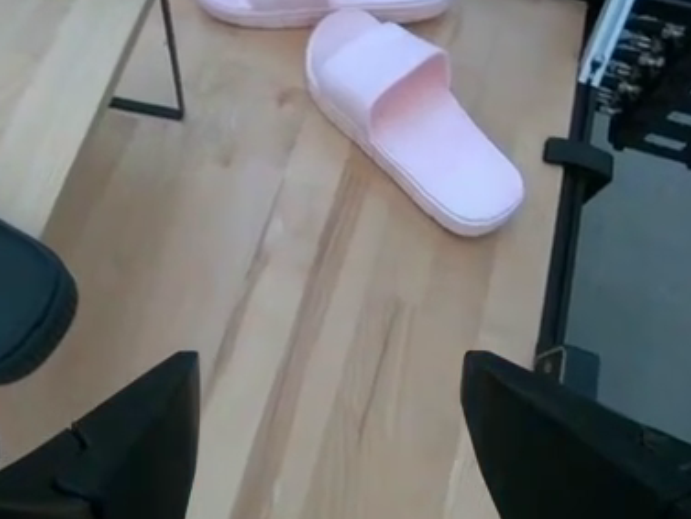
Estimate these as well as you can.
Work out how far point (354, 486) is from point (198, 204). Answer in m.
0.255
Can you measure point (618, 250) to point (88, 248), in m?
1.324
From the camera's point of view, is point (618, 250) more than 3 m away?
Nope
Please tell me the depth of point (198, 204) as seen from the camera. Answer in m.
0.493
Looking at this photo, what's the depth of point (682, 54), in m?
0.678
